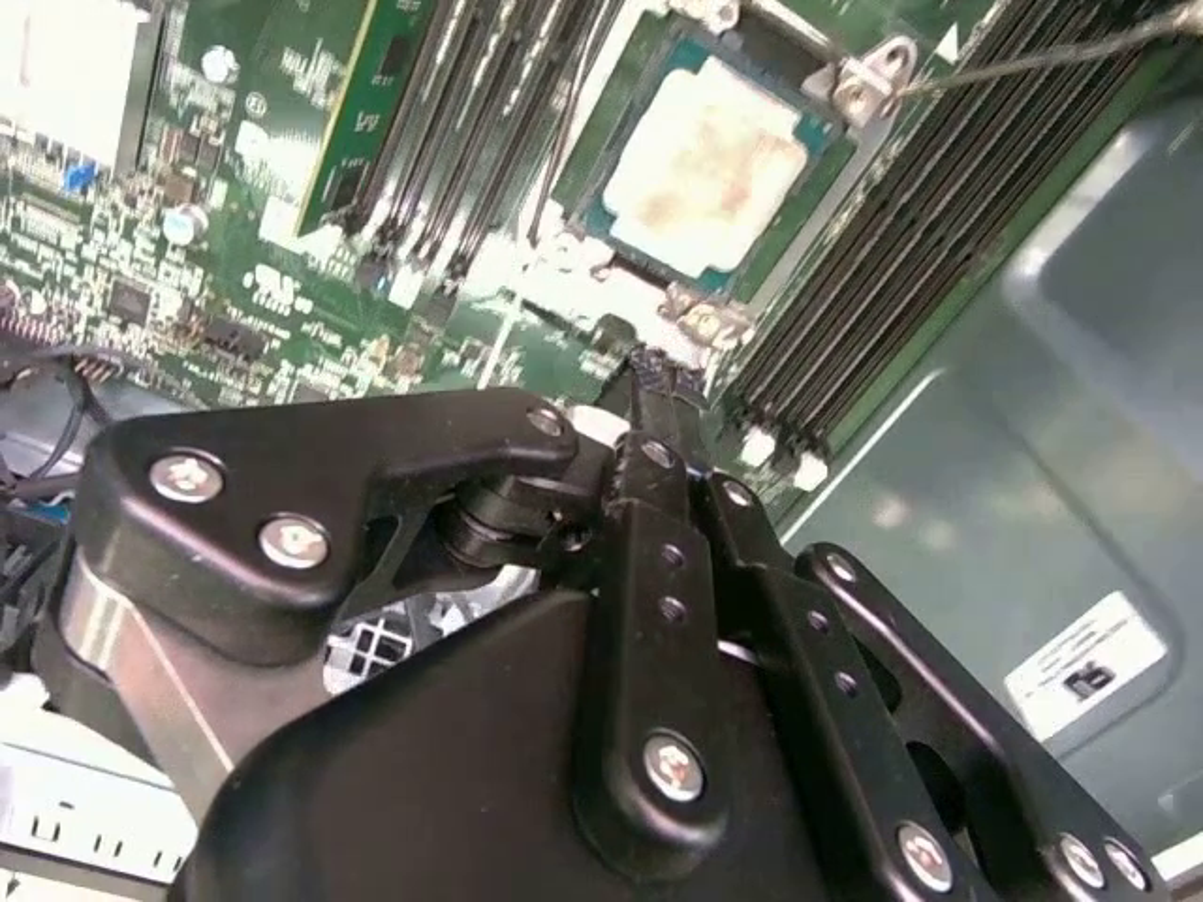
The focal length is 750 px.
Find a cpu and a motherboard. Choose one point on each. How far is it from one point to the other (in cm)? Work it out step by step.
Cpu: pixel (703, 162), depth ≈ 19.1 cm
Motherboard: pixel (284, 280), depth ≈ 21.8 cm
Gap across the image ≈ 12.2 cm
Depth gap = 21.8 - 19.1 = 2.7 cm
Distance = √(gap across the image² + depth gap²) = √(12.2² + 2.7²) = 12.5 cm
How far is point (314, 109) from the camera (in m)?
0.192
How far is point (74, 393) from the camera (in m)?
0.237
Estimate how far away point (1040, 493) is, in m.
0.173
